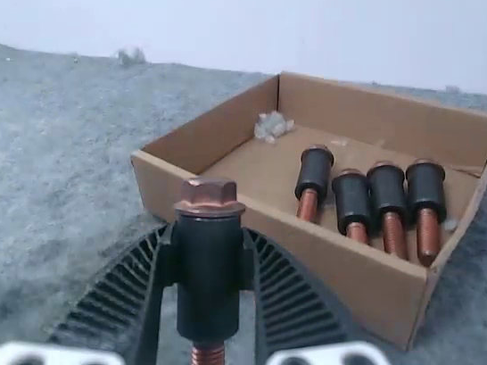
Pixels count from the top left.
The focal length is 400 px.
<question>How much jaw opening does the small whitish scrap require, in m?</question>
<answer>approximately 0.021 m</answer>
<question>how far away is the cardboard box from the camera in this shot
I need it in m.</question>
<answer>approximately 0.257 m</answer>
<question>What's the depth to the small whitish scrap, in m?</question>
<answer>approximately 0.291 m</answer>
